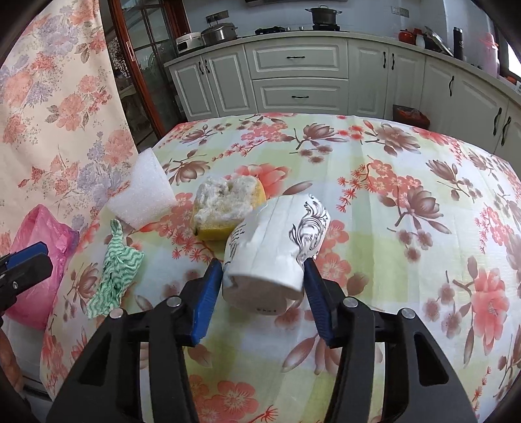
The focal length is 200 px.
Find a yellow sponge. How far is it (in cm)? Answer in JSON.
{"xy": [225, 211], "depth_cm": 15.9}
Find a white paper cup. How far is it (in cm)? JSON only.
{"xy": [275, 251], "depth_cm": 10.6}
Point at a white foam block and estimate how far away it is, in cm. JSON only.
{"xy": [143, 198], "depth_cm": 18.7}
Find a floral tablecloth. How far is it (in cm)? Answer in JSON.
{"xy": [407, 202], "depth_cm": 16.4}
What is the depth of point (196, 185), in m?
0.24
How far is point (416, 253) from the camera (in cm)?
13.0
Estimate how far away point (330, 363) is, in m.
0.10
